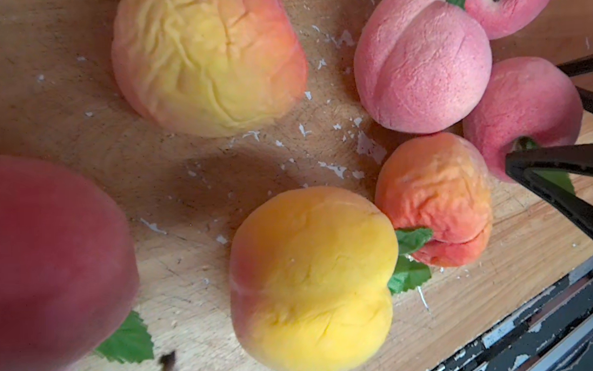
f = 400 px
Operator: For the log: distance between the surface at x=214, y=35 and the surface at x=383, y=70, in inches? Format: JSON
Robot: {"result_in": 3.4}
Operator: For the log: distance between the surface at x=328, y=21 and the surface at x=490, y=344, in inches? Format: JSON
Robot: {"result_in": 9.6}
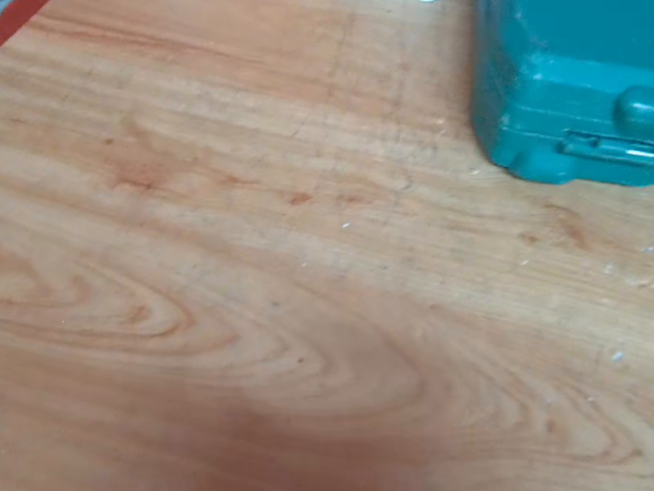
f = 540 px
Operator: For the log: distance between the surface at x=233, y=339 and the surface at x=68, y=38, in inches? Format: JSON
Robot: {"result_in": 7.7}
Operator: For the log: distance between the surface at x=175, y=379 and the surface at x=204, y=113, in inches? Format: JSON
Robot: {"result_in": 4.9}
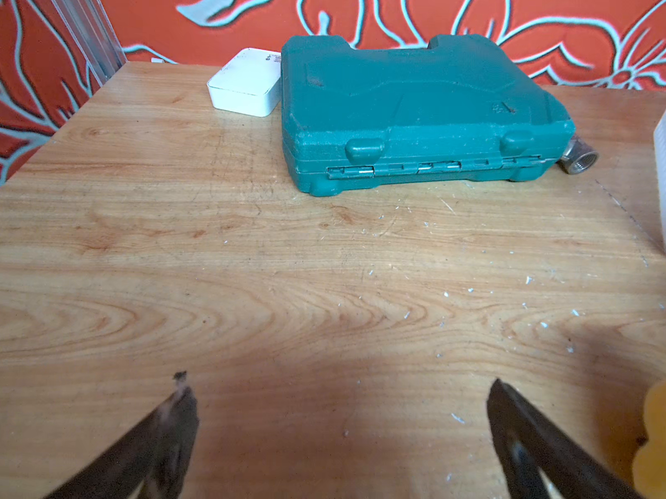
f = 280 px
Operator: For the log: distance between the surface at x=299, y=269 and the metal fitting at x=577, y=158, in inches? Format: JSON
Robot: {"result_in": 10.7}
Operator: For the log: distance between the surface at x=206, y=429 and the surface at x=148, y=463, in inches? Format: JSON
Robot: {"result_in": 3.0}
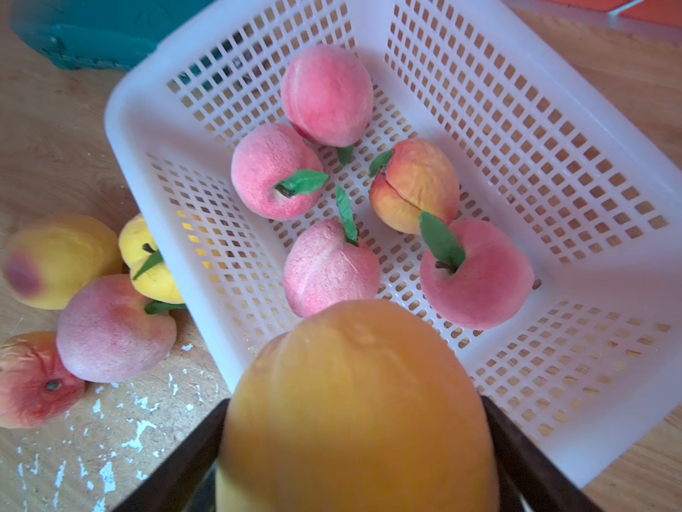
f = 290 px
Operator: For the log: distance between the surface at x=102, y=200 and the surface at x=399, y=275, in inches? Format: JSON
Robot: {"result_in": 13.3}
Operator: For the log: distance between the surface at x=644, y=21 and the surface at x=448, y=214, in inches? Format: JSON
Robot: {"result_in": 12.5}
